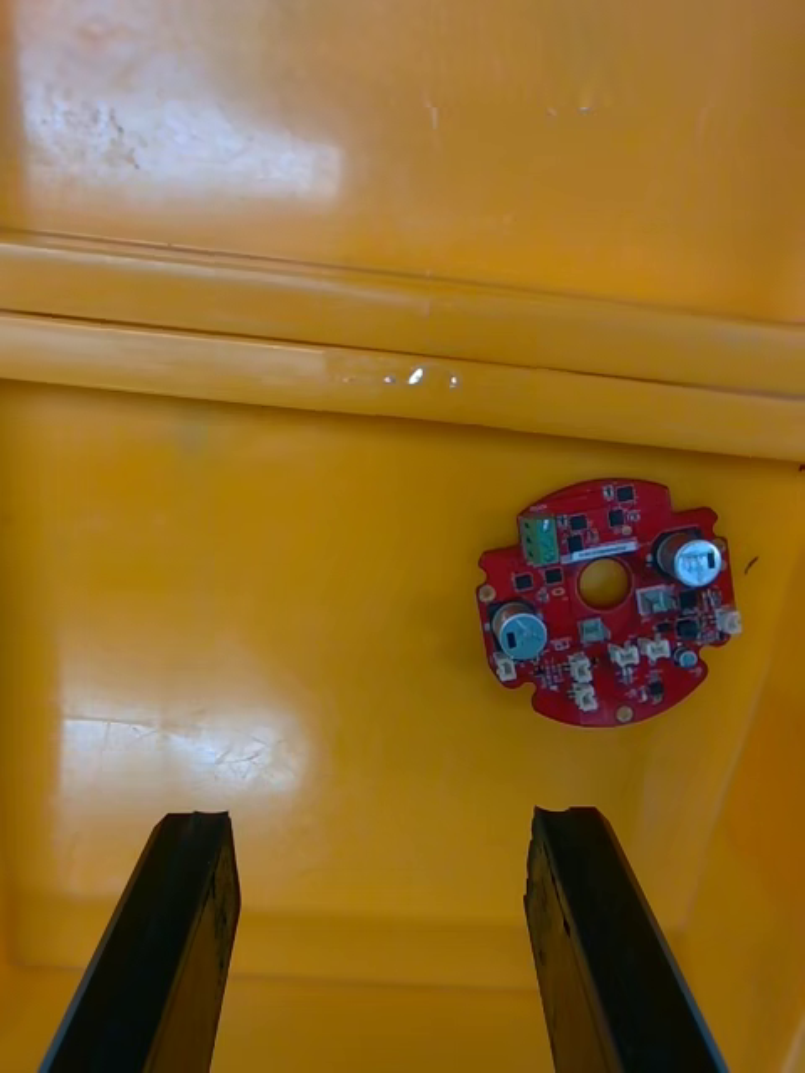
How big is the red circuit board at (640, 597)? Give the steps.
Real span ≈ 9.0 cm
Endpoints: (482, 622), (732, 583)
Span in the image = √((732 − 482)² + (622 − 583)²) = 253 px
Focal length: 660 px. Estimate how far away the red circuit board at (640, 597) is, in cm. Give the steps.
Depth = focal length × real span / span in the image = 660 × 9.0 / 253 = 23.5 cm
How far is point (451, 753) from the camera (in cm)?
26.3
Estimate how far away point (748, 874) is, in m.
0.255
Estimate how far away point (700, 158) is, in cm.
20.0
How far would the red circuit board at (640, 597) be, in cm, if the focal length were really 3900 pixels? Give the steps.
Depth = focal length × real span / span in the image = 3900 × 9.0 / 253 = 138.7 cm
